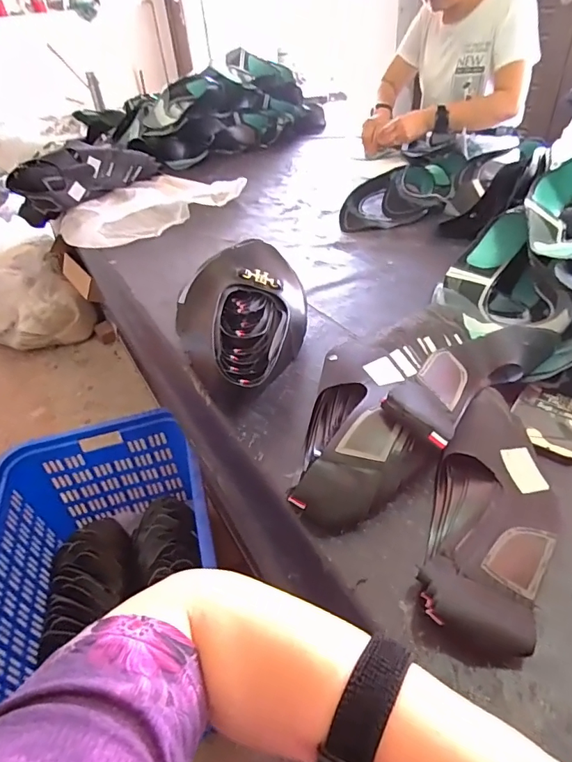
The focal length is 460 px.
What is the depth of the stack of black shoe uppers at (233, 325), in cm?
62.0
